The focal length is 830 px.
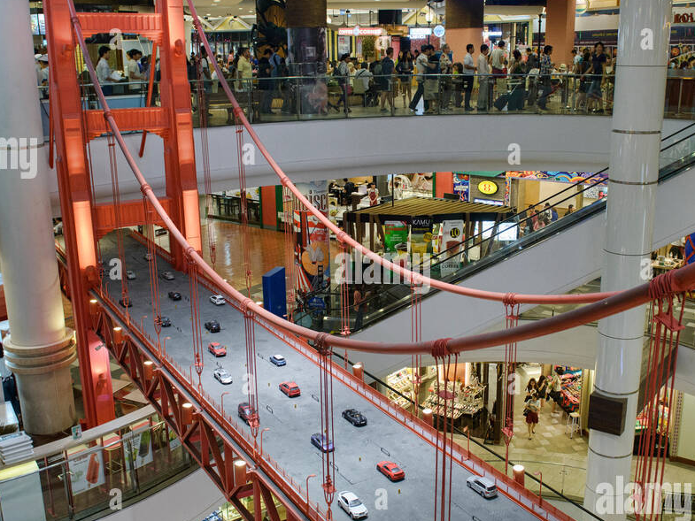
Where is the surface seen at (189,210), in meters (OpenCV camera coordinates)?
(-2.32, -0.73, 12.34)

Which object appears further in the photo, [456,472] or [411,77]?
[411,77]

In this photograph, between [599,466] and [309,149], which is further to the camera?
[309,149]

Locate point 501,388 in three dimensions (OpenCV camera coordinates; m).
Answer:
(3.71, 3.09, 19.60)

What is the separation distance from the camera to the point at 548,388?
19.7 meters

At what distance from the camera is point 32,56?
1169 cm

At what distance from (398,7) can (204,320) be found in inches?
1114

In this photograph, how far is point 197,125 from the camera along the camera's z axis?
14327 millimetres

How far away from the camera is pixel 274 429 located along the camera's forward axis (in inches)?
309

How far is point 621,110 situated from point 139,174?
6293 millimetres

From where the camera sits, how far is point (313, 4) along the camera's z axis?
18.1 m

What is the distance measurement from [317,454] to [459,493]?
139 centimetres

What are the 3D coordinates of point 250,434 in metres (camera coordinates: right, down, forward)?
(-0.91, 1.64, 7.73)

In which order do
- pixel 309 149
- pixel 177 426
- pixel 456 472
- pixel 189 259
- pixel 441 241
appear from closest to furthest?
pixel 456 472 → pixel 177 426 → pixel 189 259 → pixel 309 149 → pixel 441 241

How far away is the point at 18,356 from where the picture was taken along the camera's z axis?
1241 cm

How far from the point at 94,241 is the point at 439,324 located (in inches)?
221

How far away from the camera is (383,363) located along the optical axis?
14356 millimetres

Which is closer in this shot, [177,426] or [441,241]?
[177,426]

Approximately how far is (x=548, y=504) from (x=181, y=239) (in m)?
5.40

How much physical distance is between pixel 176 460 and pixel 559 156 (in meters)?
9.15

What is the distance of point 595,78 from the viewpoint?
1519cm

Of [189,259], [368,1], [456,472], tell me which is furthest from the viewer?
[368,1]

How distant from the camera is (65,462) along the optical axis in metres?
10.3
